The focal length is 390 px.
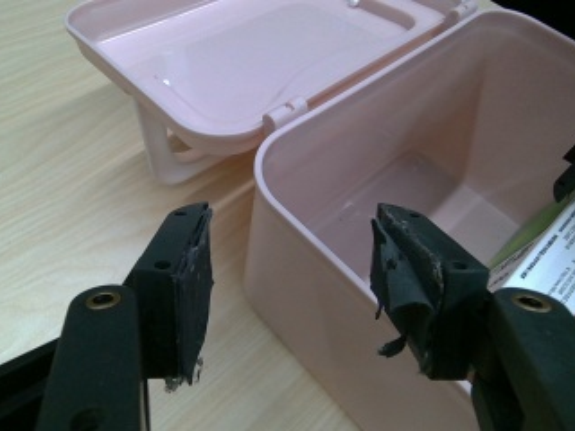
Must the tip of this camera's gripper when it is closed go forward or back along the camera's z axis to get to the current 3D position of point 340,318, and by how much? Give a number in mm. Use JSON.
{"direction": "forward", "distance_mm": 50}

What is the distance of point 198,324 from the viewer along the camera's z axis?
3.41 inches

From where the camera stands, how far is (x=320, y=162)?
219 millimetres

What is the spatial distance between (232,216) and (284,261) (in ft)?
0.395

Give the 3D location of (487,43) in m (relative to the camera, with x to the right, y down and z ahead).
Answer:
(0.128, -0.110, 0.258)

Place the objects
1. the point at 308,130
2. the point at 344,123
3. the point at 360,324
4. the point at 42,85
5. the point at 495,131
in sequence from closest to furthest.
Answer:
the point at 360,324 → the point at 308,130 → the point at 344,123 → the point at 495,131 → the point at 42,85

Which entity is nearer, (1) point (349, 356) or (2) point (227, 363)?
(1) point (349, 356)

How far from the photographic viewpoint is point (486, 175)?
31.8 centimetres

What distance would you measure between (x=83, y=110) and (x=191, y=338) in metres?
0.300

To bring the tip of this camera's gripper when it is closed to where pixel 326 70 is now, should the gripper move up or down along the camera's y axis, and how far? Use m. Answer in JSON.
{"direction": "up", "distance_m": 0.088}

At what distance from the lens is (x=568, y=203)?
216 millimetres

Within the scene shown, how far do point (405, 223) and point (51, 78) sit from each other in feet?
1.161

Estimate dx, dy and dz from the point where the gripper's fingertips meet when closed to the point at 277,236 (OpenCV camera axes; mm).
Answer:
(-6, 1, 47)

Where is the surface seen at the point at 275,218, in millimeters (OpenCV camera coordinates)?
(-5, 1, 151)

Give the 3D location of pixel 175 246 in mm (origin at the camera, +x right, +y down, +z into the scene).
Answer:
(-24, 7, 82)

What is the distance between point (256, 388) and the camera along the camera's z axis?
0.738 ft

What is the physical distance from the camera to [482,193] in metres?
0.327

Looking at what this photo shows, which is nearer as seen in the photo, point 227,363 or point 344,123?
point 344,123

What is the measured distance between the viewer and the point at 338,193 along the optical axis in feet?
0.954

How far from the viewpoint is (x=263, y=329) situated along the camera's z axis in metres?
0.244

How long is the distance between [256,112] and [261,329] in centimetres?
13.2

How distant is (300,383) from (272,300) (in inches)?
2.26

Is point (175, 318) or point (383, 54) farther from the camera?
point (383, 54)

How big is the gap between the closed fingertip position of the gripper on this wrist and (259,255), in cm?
8.0

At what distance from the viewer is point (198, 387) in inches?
8.67

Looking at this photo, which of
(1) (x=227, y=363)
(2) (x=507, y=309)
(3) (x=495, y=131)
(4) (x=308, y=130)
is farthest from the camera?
(3) (x=495, y=131)
